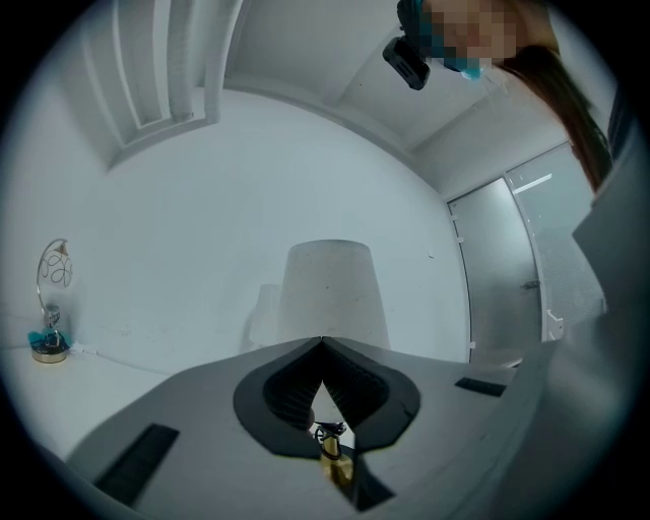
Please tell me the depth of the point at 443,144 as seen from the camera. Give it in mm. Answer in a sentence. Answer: The range from the camera to the point at 443,144 is 1713 mm.
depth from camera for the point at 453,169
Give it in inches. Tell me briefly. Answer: The point at 453,169 sits 65.3 in from the camera.
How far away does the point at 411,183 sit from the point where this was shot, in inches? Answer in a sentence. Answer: The point at 411,183 has a depth from the camera of 55.6 in.
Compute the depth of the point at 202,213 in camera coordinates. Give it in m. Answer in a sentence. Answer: The point at 202,213 lies at roughly 0.510 m from the camera.
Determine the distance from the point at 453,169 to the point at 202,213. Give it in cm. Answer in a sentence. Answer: The direct distance between the point at 453,169 and the point at 202,213 works out to 287.1 cm.
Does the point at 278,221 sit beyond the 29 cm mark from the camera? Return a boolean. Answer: True
